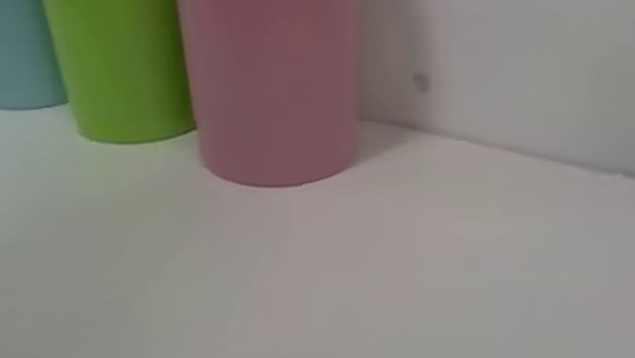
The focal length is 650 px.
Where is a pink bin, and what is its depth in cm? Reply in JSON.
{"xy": [268, 5], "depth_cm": 46.0}
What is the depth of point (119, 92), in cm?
60.2
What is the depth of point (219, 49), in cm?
49.5
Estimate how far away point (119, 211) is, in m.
0.522
